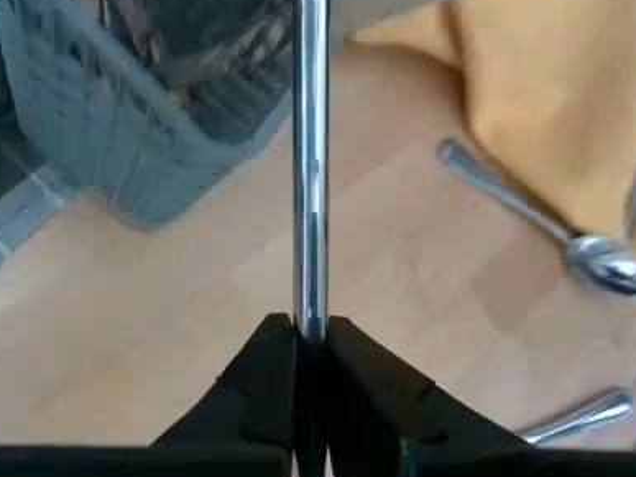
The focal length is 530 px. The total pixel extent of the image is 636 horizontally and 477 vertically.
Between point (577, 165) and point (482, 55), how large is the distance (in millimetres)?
104

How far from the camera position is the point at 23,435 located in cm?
22.1

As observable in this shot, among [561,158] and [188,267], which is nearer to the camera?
[188,267]

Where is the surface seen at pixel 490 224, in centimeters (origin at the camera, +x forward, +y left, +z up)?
(37.1, -11.2, 0.9)

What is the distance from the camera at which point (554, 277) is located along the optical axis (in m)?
0.391

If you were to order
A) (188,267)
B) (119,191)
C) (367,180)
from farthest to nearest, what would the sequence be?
1. (367,180)
2. (188,267)
3. (119,191)

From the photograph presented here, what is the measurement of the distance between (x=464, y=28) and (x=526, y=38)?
0.264 ft

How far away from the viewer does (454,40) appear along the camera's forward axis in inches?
13.42

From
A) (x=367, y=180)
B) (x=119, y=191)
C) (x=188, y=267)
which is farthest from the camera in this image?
(x=367, y=180)

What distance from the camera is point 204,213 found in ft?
0.914

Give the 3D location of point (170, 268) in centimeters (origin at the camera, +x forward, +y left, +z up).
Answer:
(26.5, 7.6, -1.6)

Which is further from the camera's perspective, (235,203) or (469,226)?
(469,226)

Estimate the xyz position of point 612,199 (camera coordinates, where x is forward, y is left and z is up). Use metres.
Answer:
(0.388, -0.195, 0.026)

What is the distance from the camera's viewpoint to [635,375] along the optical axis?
0.411 meters

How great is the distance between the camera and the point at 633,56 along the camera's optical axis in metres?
0.400

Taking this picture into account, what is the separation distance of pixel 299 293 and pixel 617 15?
16.71 inches

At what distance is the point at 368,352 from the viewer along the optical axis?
0.086 metres

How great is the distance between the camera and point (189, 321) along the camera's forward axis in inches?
10.45

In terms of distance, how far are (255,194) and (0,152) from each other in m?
0.130

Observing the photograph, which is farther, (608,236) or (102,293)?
(608,236)

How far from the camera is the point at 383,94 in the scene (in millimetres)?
348

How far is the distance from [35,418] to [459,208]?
0.908 feet

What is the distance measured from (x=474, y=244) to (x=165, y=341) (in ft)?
0.688
